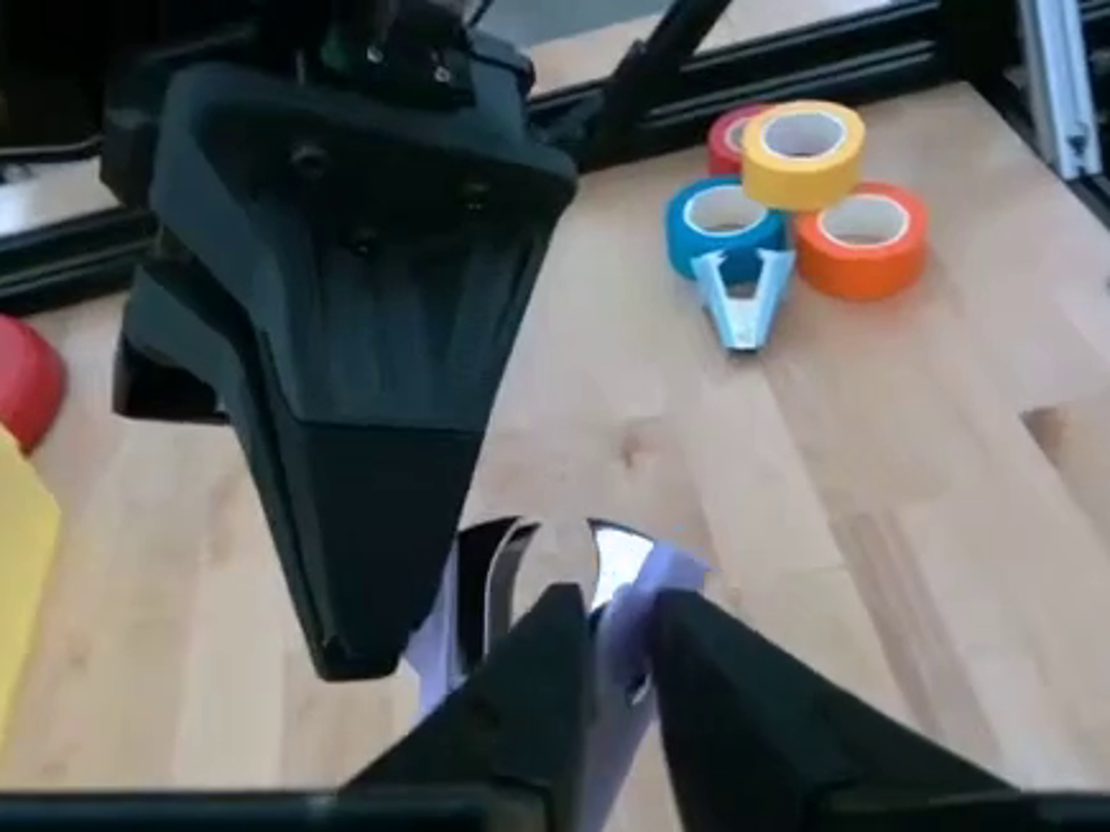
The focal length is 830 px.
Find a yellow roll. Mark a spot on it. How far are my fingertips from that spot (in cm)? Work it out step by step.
Where the fingertips would meet: at (614, 612), depth ~ 11.0 cm
Yellow roll: at (805, 136), depth ~ 43.3 cm
Ahead = object depth - fingertip depth = 43.3 - 11.0 = 32.3 cm
Right of the fingertips ~ 13.1 cm
Down from the fingertips ~ -19.4 cm
Straight-line distance = sqrt(ahead**2 + right**2 + down**2) = sqrt(32.3**2 + 13.1**2 + (-19.4)**2) = 39.9 cm
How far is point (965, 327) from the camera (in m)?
0.387
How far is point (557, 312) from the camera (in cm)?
44.7
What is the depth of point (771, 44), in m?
0.527
